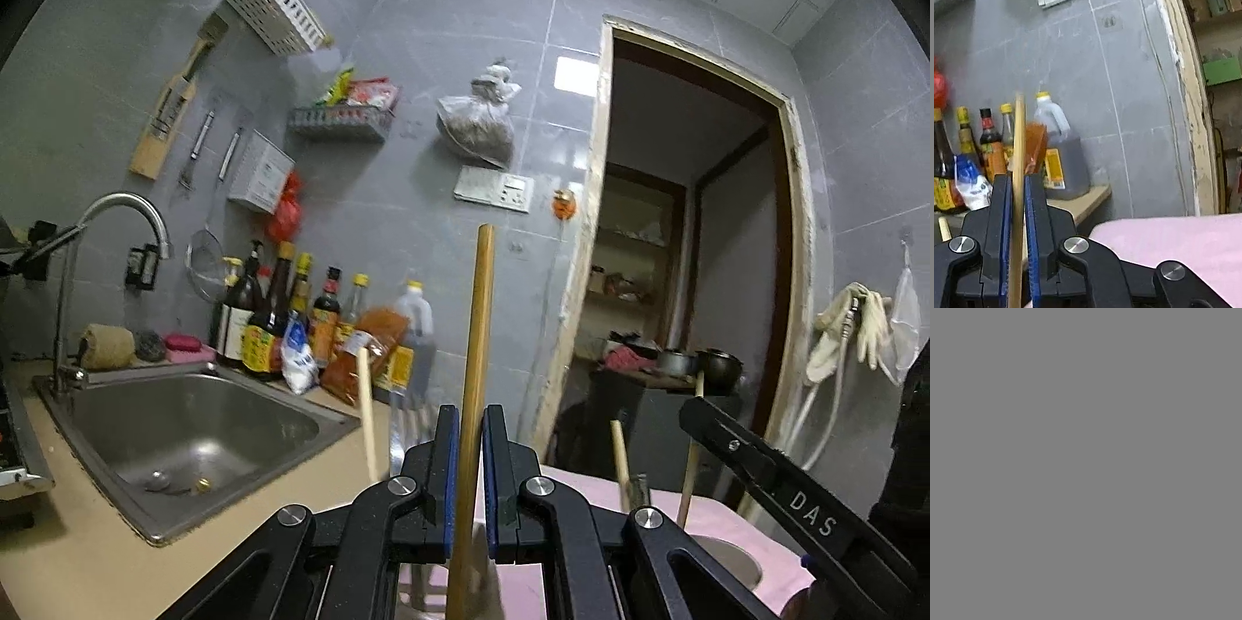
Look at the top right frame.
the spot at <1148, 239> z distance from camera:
42.5 centimeters.
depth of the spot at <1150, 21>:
64.6 centimeters.
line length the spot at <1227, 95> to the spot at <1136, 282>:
194.2 centimeters.
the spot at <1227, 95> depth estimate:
178.3 centimeters.
